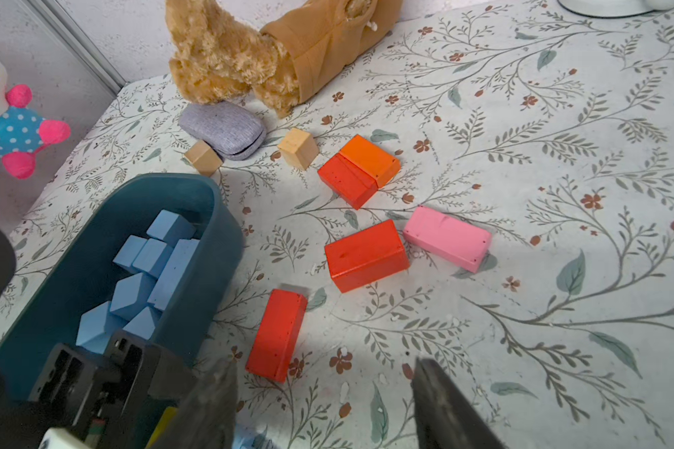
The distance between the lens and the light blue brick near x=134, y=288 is thirty-two centimetres.
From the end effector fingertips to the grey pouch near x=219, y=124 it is thirty-seven centimetres.
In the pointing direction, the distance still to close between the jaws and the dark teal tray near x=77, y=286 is twenty centimetres.
